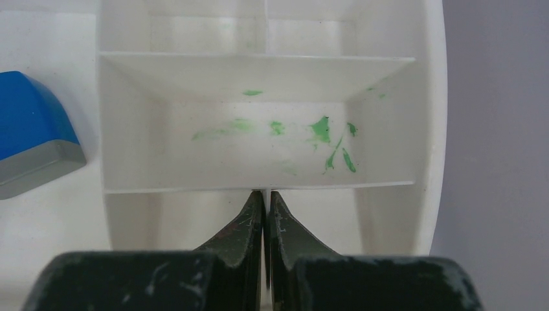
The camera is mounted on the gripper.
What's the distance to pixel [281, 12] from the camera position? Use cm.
15.1 cm or so.
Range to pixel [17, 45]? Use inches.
That's 5.7 in.
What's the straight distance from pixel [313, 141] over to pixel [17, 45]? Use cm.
Best guess: 16.4 cm.
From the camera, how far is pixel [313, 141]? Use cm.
About 15.5 cm.
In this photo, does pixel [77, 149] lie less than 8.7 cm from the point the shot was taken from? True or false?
False
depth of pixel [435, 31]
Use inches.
4.4 in or so.
